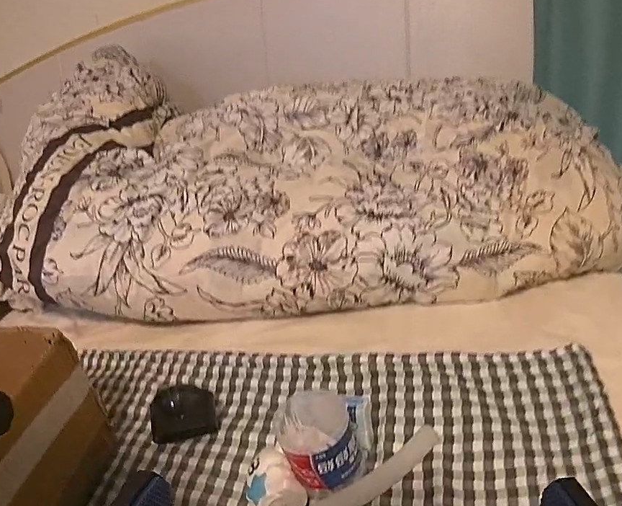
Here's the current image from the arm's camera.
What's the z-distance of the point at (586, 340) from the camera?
Approximately 45.5 cm.

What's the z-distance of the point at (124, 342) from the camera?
Approximately 62.2 cm.

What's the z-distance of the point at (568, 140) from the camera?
Approximately 63.2 cm.

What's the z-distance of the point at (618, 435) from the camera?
Approximately 31.2 cm.

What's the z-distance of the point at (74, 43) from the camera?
Approximately 130.1 cm.

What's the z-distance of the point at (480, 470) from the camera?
Approximately 33.3 cm.

